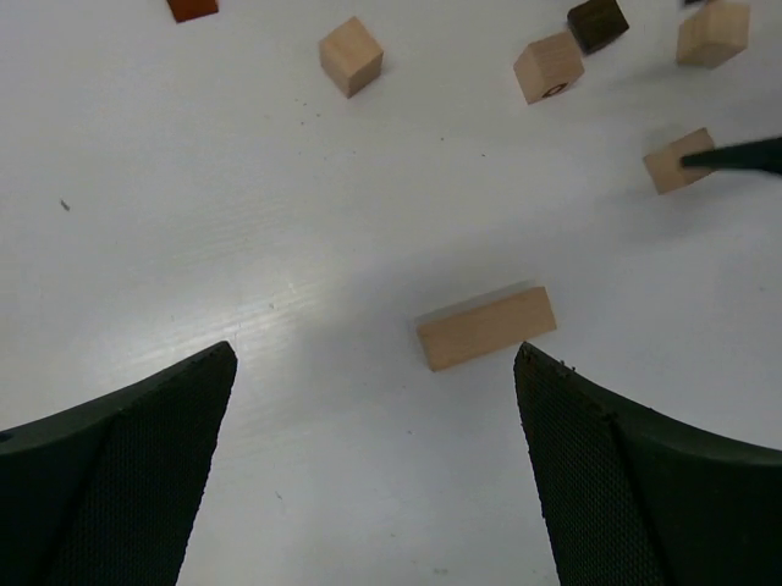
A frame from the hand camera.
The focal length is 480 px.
(1) If the robot picked up the long pale block @ (x=477, y=332), would it need to carry it left or right to reach the small orange-tan block @ (x=351, y=54)?
Solution: Left
(2) As seen in the frame, should the long pale block @ (x=477, y=332) be carried up or down to reach the small orange-tan block @ (x=351, y=54)?
Solution: Up
